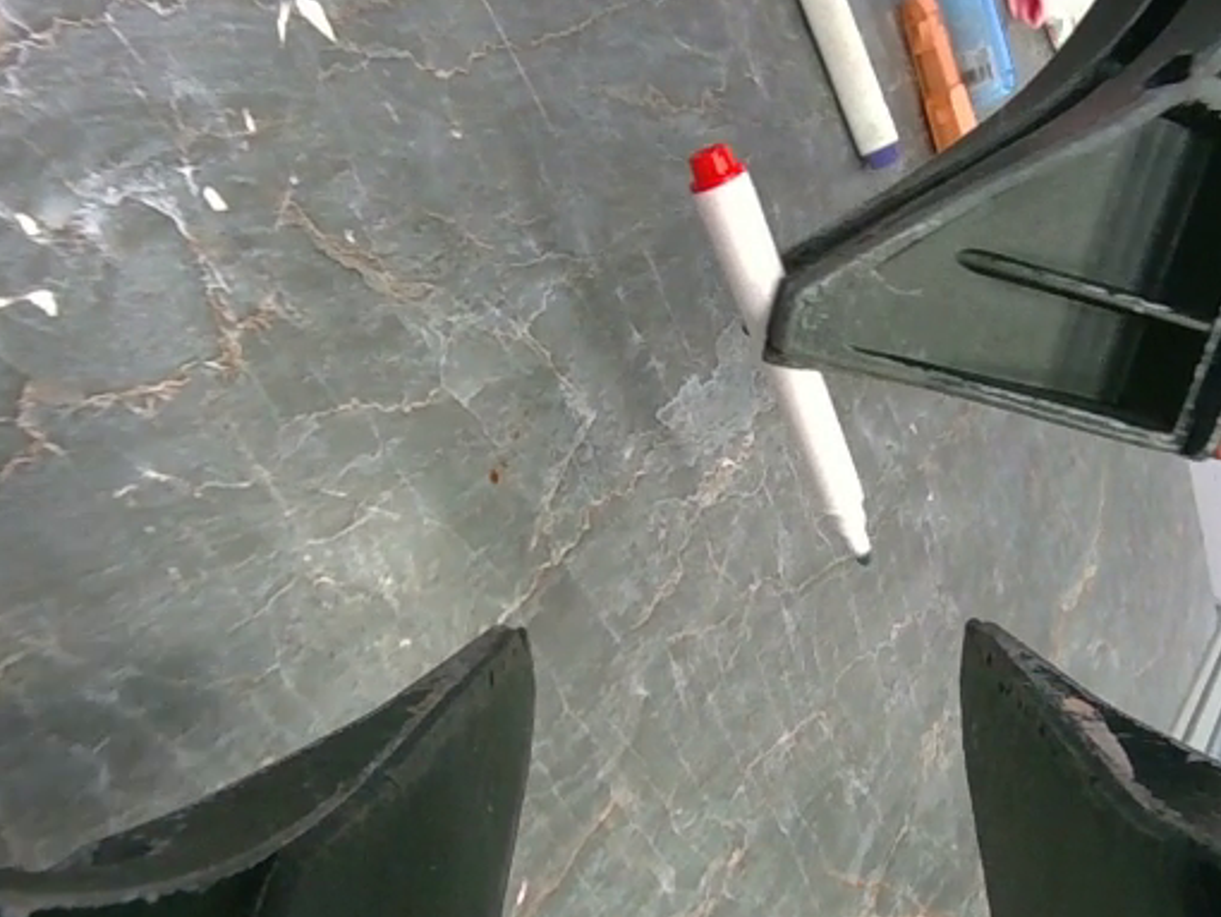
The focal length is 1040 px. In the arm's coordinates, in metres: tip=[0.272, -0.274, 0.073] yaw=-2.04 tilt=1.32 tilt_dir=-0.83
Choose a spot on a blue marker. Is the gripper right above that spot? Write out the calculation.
Blue marker: pixel (963, 15)
Spot straight below the gripper: (458, 679)
Error right in the image ≈ 0.194 m
Error up in the image ≈ 0.263 m
Image right, in the arm's axes = (cos(yaw), sin(yaw)) = (cos(-2.04), sin(-2.04)) = (-0.452, -0.892)
Image up, in the arm's axes = (-sin(yaw), cos(yaw)) = (0.892, -0.452)
Move = error right * image right + error up * image up = 0.194 * (-0.452, -0.892) + 0.263 * (0.892, -0.452) = (0.147, -0.292) m
Goal = tip + move = (0.272, -0.274) + (0.147, -0.292) = (0.419, -0.566) m
Distance to move = sqrt(0.147^2 + (-0.292)^2) = 0.327 m
Lined up (within 0.02 m)? 0.327 >= 0.02, so no
